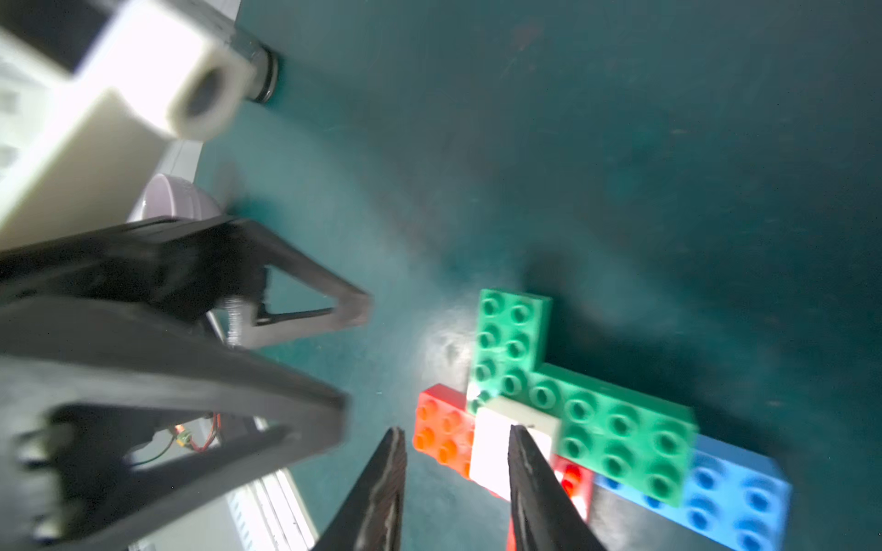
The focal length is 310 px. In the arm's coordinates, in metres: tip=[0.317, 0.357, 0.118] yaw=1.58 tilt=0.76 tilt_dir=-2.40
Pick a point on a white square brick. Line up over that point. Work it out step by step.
White square brick: pixel (503, 412)
Spot straight below the gripper: (517, 393)
Error right in the image ≈ -0.003 m
Error up in the image ≈ -0.006 m
Image right, in the arm's axes = (cos(yaw), sin(yaw)) = (cos(1.58), sin(1.58)) = (-0.009, 1.000)
Image up, in the arm's axes = (-sin(yaw), cos(yaw)) = (-1.000, -0.009)
Move = error right × image right + error up × image up = -0.003 × (-0.009, 1.000) + (-0.006) × (-1.000, -0.009) = (0.006, -0.003) m
Goal = tip + move = (0.317, 0.357) + (0.006, -0.003) = (0.323, 0.354) m
Distance to move = √(0.006² + (-0.003)²) = 0.007 m
Lined up already (within 0.02 m)? 0.007 < 0.02, so yes
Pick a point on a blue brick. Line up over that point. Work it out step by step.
Blue brick: pixel (736, 490)
Spot straight below the gripper: (517, 393)
Error right in the image ≈ 0.082 m
Error up in the image ≈ -0.026 m
Image right, in the arm's axes = (cos(yaw), sin(yaw)) = (cos(1.58), sin(1.58)) = (-0.009, 1.000)
Image up, in the arm's axes = (-sin(yaw), cos(yaw)) = (-1.000, -0.009)
Move = error right × image right + error up × image up = 0.082 × (-0.009, 1.000) + (-0.026) × (-1.000, -0.009) = (0.025, 0.082) m
Goal = tip + move = (0.317, 0.357) + (0.025, 0.082) = (0.342, 0.439) m
Distance to move = √(0.025² + 0.082²) = 0.086 m
Lined up already (within 0.02 m)? 0.086 ≥ 0.02, so no
